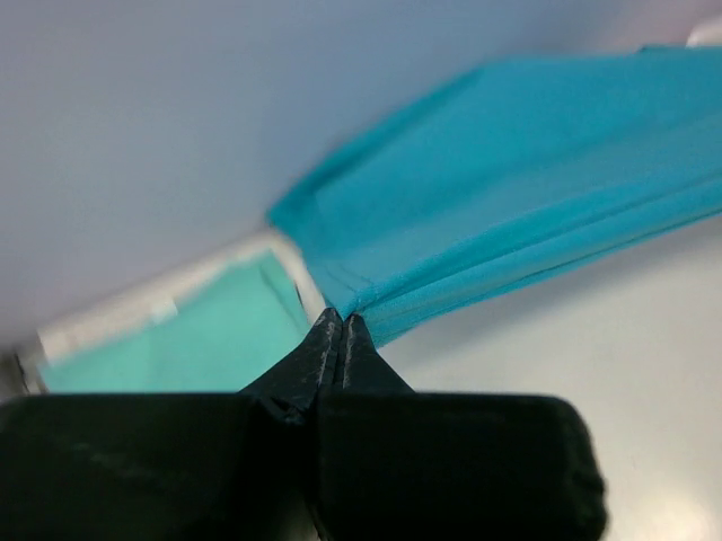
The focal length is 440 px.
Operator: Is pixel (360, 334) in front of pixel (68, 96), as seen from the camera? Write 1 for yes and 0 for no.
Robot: 1
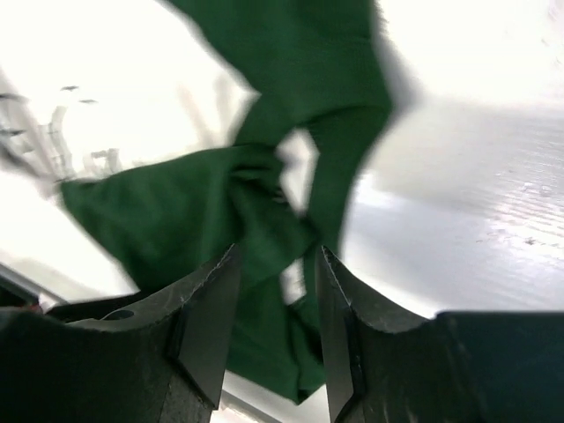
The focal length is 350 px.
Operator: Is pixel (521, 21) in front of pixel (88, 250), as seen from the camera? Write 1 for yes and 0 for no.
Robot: 1
